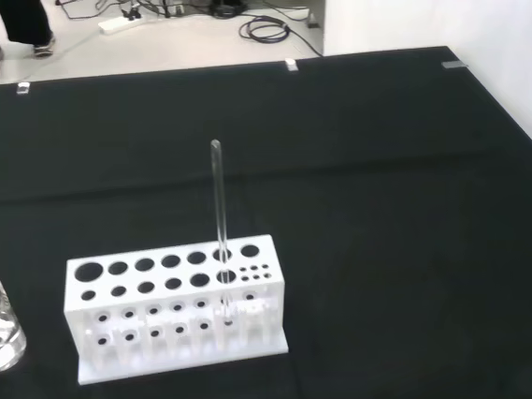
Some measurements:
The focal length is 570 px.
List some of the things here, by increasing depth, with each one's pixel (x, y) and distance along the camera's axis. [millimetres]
- glass stirring rod: [216, 151]; 518 mm
- white test tube rack: [140, 313]; 604 mm
- coiled black cable: [248, 31]; 2774 mm
- white power strip: [118, 24]; 2789 mm

